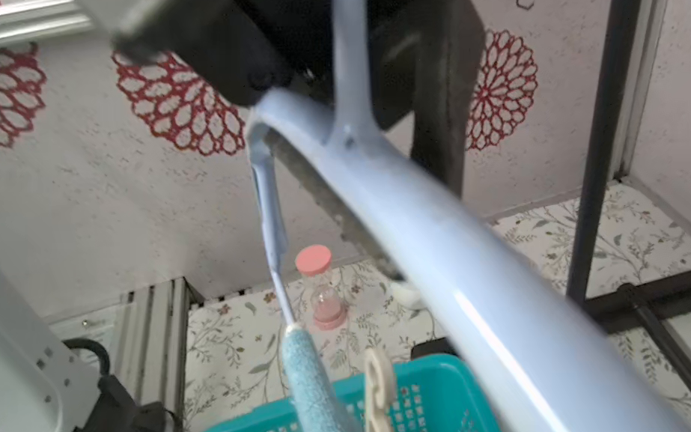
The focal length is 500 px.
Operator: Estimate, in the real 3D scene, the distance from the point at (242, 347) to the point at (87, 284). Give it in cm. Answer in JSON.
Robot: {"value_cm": 26.8}
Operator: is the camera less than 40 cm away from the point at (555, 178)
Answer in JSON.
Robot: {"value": false}
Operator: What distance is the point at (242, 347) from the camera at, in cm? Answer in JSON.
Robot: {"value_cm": 66.7}
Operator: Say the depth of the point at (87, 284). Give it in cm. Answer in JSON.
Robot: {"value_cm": 77.1}
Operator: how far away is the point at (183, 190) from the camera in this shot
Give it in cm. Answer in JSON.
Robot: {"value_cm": 72.1}
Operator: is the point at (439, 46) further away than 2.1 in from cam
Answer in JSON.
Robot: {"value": true}
